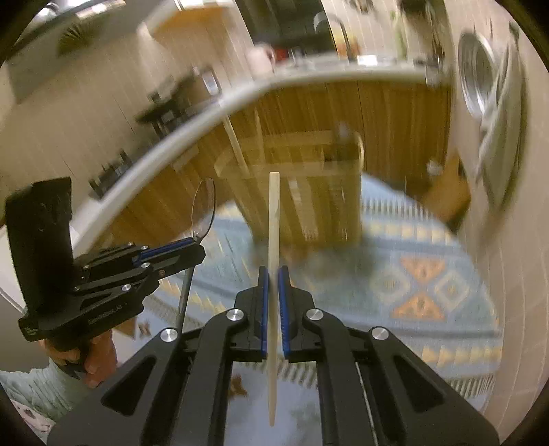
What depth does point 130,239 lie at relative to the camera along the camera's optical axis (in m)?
0.618

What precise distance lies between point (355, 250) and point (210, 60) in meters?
1.772

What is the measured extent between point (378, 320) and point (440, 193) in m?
0.898

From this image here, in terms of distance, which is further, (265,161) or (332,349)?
(265,161)

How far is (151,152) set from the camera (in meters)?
0.710

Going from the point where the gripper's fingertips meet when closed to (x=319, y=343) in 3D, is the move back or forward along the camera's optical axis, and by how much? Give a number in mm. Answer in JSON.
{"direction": "back", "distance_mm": 59}

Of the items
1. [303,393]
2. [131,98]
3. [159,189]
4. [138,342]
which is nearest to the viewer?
[303,393]

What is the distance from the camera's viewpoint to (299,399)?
189 mm

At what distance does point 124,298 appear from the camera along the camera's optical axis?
0.100 meters

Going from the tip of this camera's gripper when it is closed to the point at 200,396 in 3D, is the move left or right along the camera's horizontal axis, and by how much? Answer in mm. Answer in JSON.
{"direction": "left", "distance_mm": 22}

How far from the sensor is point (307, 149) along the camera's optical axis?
0.283 m

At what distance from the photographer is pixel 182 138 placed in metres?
0.718

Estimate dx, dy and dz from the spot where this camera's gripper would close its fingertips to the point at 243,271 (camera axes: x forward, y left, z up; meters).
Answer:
(0.208, 0.051, -0.042)

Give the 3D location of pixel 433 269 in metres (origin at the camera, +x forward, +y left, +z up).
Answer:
(0.240, -0.235, -0.067)

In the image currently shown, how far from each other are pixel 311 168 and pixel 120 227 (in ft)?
2.183

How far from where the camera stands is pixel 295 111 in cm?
117.3

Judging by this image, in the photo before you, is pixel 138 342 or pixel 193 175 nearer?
pixel 138 342

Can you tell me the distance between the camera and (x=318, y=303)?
0.269m

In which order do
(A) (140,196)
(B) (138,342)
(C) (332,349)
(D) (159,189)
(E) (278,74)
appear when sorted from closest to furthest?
(C) (332,349) < (B) (138,342) < (A) (140,196) < (D) (159,189) < (E) (278,74)

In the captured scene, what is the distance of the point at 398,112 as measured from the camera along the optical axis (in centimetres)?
87.4

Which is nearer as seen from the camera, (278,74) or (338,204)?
(338,204)

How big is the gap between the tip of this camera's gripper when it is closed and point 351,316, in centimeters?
17.4

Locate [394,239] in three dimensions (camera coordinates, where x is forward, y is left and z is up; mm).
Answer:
(295, -189, -25)

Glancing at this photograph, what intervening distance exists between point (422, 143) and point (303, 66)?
98.3 cm

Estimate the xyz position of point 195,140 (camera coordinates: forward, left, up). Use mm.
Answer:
(775, 322, 340)

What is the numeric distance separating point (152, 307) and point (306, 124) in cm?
126.3

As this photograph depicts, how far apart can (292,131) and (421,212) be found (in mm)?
1172
